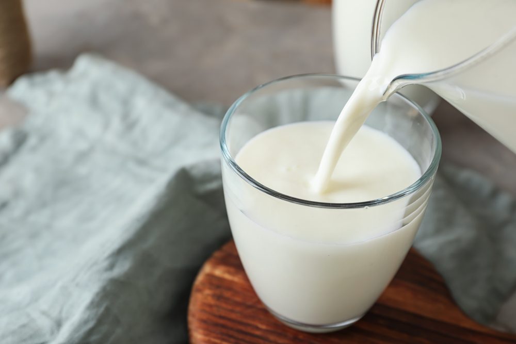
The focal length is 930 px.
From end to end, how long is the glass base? 3.8 centimeters.
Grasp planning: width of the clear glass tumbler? 7.9 centimeters.
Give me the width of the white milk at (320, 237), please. 7.6 centimeters.
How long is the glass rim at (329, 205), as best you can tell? 8.4 centimeters.
